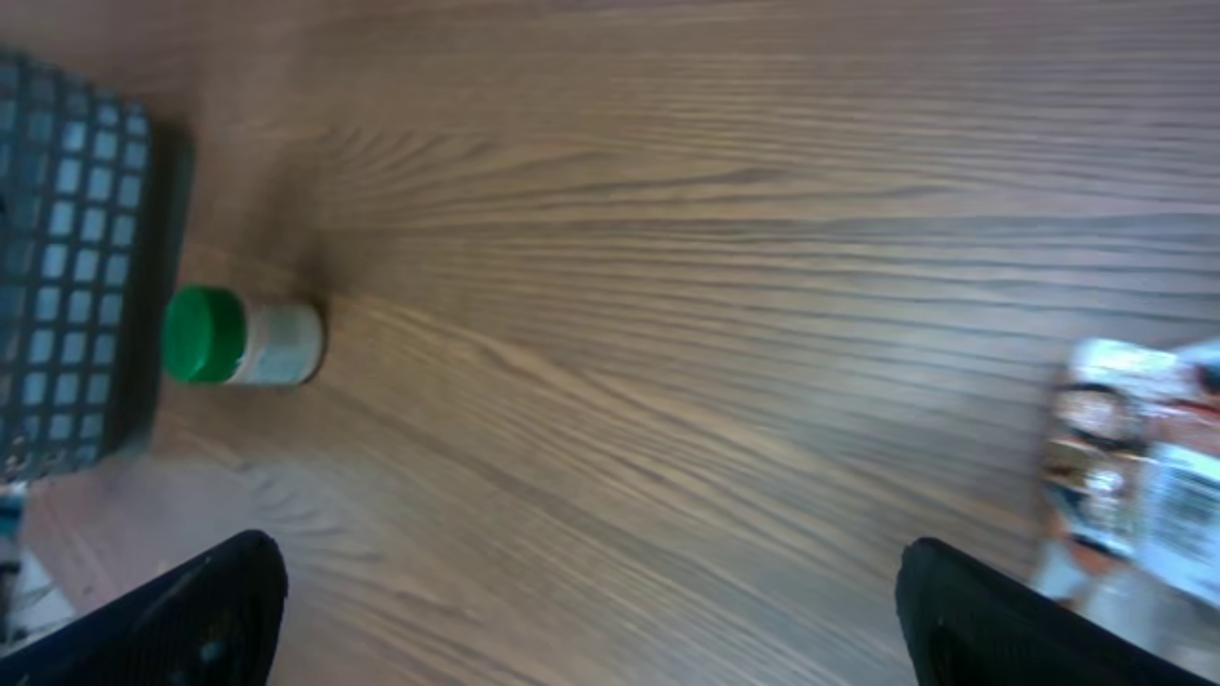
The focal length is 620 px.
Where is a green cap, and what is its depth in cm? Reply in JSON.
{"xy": [204, 317], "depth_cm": 39.7}
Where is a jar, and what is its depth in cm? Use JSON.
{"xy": [239, 340], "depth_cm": 40.2}
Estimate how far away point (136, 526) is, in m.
0.604
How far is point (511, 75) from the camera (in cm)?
38.7
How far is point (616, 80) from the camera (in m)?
0.345
